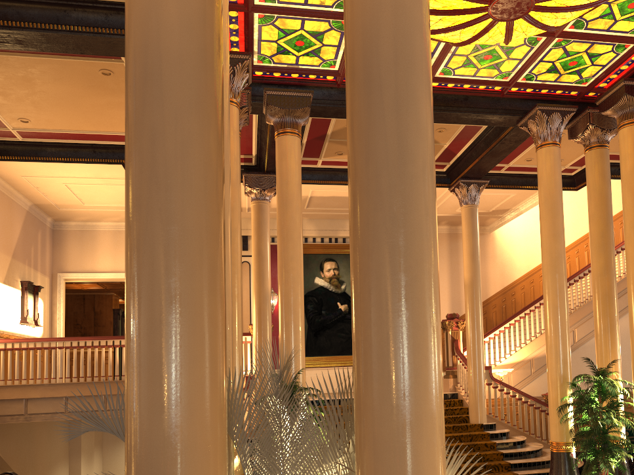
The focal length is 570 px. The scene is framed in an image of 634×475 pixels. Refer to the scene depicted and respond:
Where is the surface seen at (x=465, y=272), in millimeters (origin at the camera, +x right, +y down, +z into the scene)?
(3042, 695, 11523)

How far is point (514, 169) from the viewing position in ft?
39.8

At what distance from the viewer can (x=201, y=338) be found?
197cm

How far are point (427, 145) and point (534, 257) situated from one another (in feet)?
53.2

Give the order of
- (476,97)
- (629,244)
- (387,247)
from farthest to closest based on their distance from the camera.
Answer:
(476,97)
(629,244)
(387,247)

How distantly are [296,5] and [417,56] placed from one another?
16.6 feet

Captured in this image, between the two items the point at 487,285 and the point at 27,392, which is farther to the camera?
the point at 487,285

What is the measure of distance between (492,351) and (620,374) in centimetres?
455

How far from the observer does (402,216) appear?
6.99 ft

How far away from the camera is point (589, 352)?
41.8 ft

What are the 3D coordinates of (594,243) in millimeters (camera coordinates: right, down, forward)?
(4231, 69, 8497)

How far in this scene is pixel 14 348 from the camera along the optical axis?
11.4 meters

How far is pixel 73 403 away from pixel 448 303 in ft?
33.6

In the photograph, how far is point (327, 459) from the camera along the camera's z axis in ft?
8.21

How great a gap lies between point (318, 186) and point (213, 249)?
1136 cm

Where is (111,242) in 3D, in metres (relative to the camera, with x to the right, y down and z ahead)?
(-5.43, 0.20, 15.88)

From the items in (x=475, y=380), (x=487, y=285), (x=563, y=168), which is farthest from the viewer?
(x=487, y=285)

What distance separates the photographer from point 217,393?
6.50 ft

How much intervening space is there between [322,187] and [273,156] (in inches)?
123

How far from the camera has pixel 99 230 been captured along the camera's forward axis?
15.9m

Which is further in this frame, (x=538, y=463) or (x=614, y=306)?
(x=538, y=463)

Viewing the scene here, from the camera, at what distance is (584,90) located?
28.7ft

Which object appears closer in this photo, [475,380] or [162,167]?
[162,167]
